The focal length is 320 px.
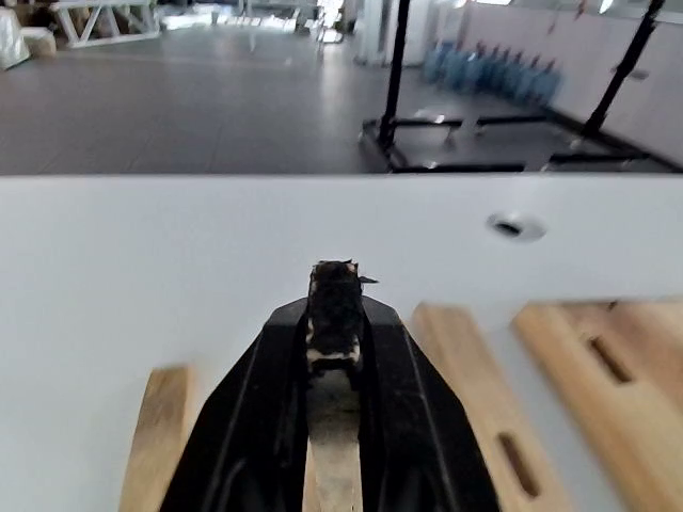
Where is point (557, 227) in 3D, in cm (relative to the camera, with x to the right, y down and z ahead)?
(23.1, -5.5, 34.7)

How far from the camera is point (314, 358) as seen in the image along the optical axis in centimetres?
6.5

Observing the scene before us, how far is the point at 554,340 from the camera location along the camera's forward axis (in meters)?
0.215

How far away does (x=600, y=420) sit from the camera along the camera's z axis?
7.19 inches

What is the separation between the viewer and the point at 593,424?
18.7cm

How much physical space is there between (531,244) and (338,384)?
325 mm

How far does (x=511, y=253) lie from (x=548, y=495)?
219mm

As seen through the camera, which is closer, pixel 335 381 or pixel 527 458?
pixel 335 381

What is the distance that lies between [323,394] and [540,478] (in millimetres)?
146

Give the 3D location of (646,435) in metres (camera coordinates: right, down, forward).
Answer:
(0.160, 0.083, 0.168)

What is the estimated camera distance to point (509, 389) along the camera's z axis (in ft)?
0.617

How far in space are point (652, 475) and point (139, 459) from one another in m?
0.253

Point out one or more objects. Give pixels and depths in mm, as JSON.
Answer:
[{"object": "short black-tipped bar", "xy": [336, 449], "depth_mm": 82}]

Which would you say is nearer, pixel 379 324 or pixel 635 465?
pixel 379 324

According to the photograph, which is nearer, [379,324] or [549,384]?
[379,324]

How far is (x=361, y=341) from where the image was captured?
6.8 cm

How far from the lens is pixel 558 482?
151mm

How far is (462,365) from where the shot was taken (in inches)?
7.88
